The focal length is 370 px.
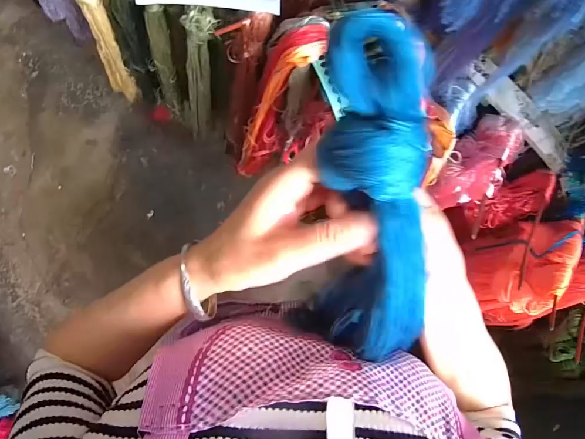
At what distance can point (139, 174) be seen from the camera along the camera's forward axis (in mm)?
1311

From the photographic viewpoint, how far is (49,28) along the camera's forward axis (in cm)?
133.5

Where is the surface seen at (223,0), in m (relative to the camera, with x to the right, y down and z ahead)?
(-0.085, -0.307, 0.439)

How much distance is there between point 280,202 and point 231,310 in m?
0.323

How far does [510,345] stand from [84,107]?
166.8 centimetres

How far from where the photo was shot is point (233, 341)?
0.252 m

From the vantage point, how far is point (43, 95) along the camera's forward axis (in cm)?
124.9

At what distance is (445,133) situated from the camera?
1.296 ft

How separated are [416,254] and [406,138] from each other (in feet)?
0.252

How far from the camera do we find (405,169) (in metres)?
0.190

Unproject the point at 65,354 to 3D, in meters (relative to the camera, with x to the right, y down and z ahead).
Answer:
(-0.204, 0.130, 0.273)

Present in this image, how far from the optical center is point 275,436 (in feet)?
0.638

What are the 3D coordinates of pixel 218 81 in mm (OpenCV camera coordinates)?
(-148, -292, 717)

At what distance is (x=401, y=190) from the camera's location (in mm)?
198

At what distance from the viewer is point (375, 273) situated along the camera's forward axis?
224 mm

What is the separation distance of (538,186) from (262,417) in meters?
0.511
